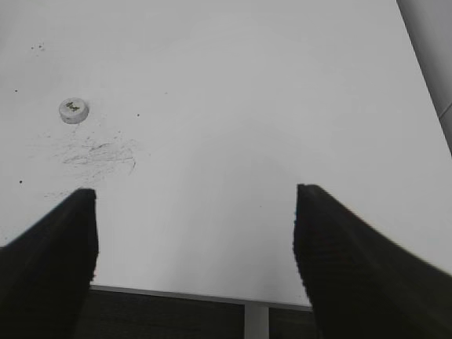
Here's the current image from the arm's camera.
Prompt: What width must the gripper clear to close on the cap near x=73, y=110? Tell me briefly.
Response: Something like 3.0 centimeters.

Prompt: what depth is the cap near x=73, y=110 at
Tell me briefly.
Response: Around 42.3 centimeters.

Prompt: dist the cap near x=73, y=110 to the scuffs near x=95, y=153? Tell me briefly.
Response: Approximately 5.8 centimeters.

